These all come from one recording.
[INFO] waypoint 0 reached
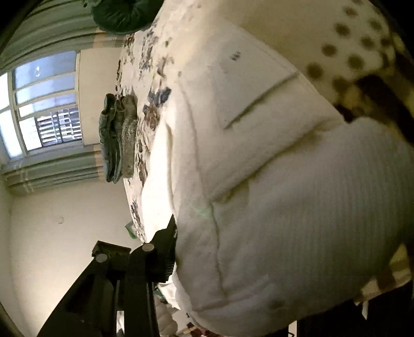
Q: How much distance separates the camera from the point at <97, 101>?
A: 132 centimetres
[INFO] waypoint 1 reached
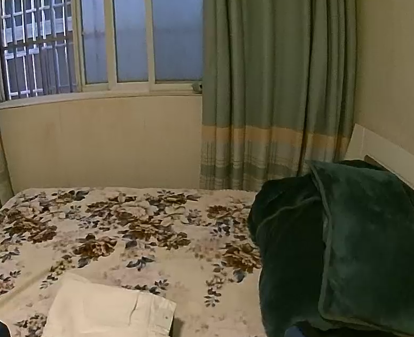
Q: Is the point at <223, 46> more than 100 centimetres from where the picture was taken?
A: yes
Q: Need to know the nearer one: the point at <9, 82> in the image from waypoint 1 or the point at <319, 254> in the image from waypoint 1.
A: the point at <319, 254> in the image from waypoint 1
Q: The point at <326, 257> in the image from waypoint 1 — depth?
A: 80 centimetres
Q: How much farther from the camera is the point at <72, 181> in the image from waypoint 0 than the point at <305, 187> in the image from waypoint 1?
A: 63 centimetres
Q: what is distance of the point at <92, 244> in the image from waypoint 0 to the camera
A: 149 centimetres
